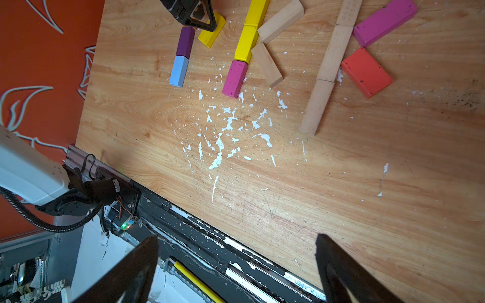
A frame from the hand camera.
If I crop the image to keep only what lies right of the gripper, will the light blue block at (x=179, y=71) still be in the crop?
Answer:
no
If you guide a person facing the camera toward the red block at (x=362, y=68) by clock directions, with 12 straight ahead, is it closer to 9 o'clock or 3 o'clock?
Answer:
9 o'clock
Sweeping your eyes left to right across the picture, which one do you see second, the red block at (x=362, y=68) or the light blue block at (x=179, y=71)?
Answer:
the red block
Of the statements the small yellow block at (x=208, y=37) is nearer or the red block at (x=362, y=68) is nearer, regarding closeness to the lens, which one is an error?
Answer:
the small yellow block is nearer
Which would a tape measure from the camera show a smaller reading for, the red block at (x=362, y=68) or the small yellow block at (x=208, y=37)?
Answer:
the red block
